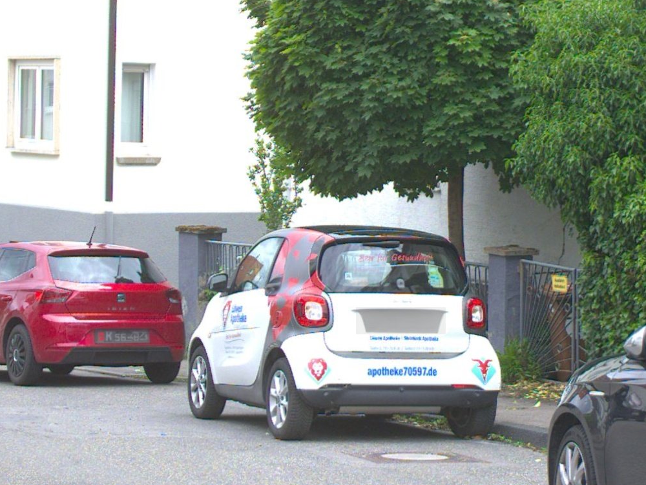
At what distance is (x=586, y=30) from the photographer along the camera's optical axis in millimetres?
18393

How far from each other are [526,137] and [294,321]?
563 centimetres

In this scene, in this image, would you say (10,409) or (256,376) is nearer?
(256,376)

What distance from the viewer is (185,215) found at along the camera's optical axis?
104ft

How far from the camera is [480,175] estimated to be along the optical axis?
22.8 meters

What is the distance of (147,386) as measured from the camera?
21526 millimetres

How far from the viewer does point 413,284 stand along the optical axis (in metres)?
15.8

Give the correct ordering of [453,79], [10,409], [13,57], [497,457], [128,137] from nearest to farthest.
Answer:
1. [497,457]
2. [10,409]
3. [453,79]
4. [128,137]
5. [13,57]

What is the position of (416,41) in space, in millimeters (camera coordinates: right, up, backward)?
(896, 1896, -21034)

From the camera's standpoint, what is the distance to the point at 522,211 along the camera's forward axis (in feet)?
79.9

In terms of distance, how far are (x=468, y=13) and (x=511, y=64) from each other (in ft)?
2.06

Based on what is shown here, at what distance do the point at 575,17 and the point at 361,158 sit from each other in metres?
4.09

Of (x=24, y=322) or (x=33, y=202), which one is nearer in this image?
(x=24, y=322)

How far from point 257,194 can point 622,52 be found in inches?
583

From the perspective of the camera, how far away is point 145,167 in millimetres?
31262

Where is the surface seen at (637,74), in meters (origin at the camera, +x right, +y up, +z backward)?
(2.52, 1.33, -17.71)

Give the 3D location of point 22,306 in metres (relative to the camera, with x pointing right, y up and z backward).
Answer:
(-2.99, -0.64, -22.07)

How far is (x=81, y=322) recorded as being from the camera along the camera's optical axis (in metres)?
21.4

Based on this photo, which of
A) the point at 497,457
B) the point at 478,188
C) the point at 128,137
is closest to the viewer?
the point at 497,457

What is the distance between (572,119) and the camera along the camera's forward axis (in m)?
18.6

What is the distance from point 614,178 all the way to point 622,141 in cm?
30

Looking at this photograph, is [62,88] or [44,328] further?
[62,88]

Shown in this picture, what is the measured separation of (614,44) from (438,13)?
302 cm
